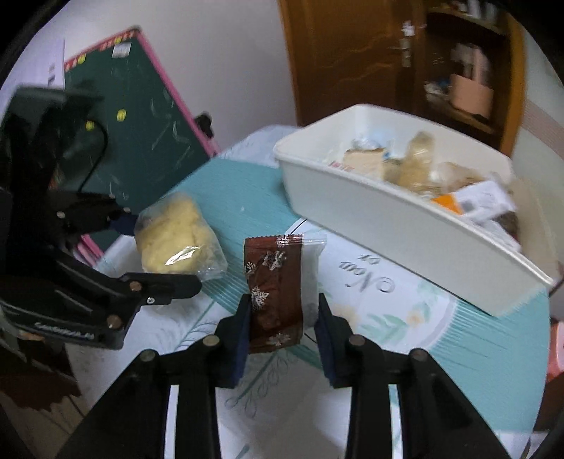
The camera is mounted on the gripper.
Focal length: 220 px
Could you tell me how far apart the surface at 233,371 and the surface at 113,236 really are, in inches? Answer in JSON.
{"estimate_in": 24.9}
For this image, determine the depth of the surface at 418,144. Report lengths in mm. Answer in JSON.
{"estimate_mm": 185}
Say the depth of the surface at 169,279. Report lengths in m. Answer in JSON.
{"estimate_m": 0.113}
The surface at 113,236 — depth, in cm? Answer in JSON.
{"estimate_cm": 48.1}
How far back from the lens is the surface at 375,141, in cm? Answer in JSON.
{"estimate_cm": 33.7}
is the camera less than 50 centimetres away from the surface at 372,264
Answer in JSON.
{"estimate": true}
